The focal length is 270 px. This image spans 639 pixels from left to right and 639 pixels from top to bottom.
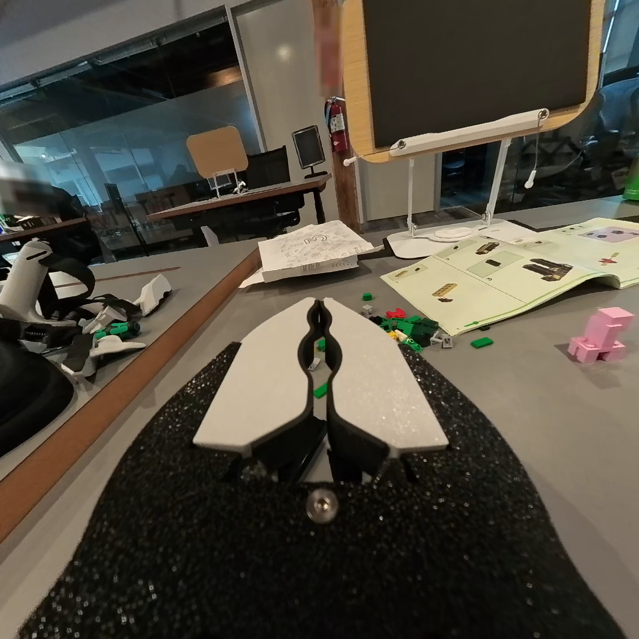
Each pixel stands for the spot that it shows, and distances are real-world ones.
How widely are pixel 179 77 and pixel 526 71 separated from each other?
4.37m

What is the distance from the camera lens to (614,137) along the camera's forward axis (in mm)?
2646

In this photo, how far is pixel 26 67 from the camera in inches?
130.41

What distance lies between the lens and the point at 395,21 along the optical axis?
38.6 centimetres

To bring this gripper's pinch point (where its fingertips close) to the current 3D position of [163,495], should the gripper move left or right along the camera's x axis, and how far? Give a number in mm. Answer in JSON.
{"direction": "left", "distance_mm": 32}

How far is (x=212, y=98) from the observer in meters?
3.33

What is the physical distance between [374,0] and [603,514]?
0.61m

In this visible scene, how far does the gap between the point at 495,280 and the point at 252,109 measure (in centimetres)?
396.3

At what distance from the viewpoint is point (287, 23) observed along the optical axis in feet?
9.41

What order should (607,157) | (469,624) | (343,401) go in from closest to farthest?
(469,624) → (343,401) → (607,157)

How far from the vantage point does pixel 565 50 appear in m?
0.36

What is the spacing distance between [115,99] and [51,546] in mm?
5086

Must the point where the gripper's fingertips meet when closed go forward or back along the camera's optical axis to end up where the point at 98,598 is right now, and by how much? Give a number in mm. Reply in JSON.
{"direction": "back", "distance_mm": 105}

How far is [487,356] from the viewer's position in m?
0.23

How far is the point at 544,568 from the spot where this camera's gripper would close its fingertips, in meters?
0.12

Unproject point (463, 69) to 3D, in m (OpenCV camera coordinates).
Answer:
(0.207, -0.360, 0.386)

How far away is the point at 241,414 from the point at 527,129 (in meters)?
0.55

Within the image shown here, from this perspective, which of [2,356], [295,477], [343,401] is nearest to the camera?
[343,401]

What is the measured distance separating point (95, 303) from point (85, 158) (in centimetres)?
522.6

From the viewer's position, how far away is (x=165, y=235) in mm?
4177

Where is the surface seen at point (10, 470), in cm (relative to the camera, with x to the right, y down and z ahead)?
(-20.1, 9.9, 17.5)

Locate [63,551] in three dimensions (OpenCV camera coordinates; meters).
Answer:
(-0.149, 0.135, 0.156)

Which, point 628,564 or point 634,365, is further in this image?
point 634,365

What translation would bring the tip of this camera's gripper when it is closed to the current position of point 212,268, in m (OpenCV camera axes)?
(-0.207, -0.091, 0.375)

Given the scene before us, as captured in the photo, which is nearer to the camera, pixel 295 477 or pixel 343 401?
pixel 343 401

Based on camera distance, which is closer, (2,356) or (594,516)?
(594,516)

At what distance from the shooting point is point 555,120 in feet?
1.27
